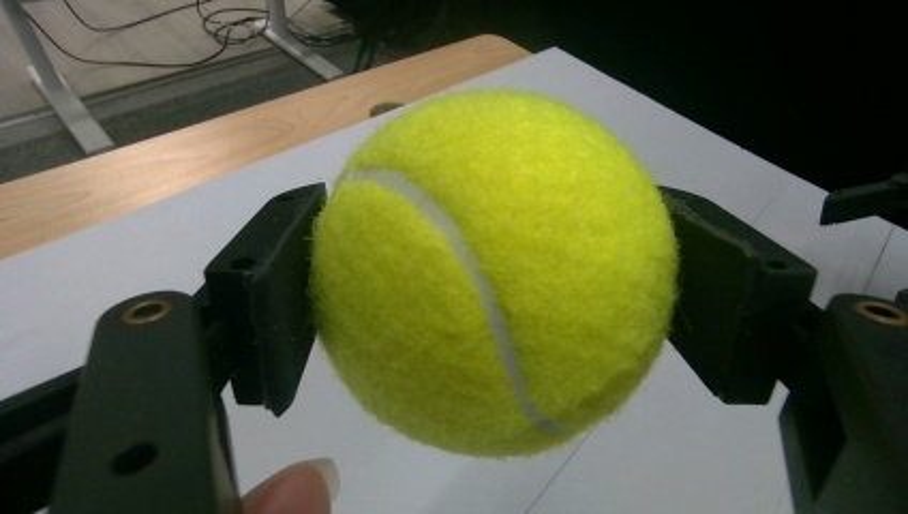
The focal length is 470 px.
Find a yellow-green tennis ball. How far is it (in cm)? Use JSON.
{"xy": [495, 253], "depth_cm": 7.0}
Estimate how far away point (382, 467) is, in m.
0.217
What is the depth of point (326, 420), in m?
0.227
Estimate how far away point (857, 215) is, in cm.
31.3
